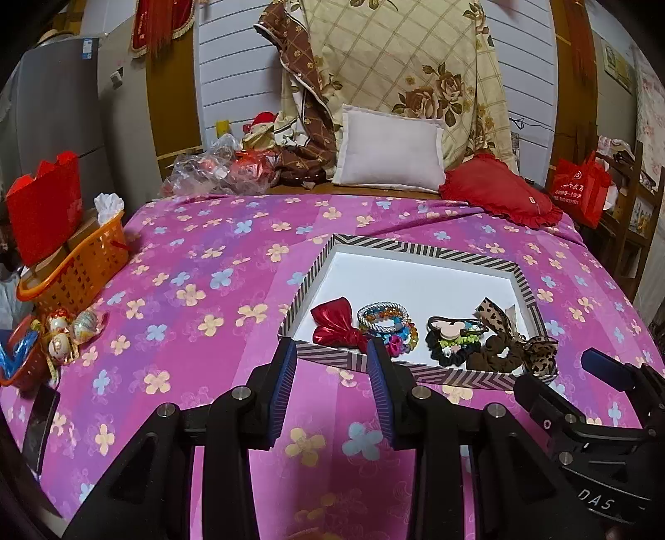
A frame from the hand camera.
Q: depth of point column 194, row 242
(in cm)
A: 50
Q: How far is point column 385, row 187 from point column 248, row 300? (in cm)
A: 66
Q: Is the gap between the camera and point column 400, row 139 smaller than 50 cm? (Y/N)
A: N
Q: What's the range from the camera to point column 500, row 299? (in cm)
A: 34
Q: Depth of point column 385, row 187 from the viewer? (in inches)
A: 32
